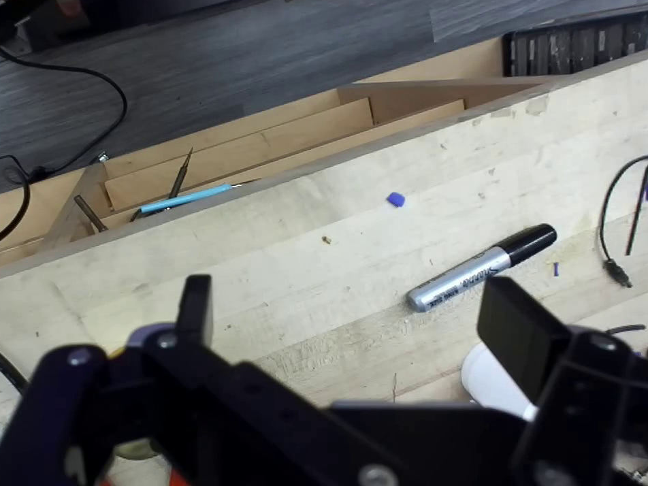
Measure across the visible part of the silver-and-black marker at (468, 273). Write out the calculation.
Physical size ≈ 14.1 cm
Opposite edges: (409, 304), (553, 229)
Size in the image = √((553 − 409)² + (304 − 229)²) = 162 px
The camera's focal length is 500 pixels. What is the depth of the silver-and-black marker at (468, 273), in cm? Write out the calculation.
Depth = focal length × physical size ÷ size in the image = 500 × 14.1 ÷ 162 = 43.5 cm
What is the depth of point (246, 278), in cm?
39.7
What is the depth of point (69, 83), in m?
1.138
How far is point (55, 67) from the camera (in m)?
1.120
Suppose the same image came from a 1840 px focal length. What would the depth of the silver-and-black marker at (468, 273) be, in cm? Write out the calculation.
Depth = focal length × physical size ÷ size in the image = 1840 × 14.1 ÷ 162 = 160.1 cm
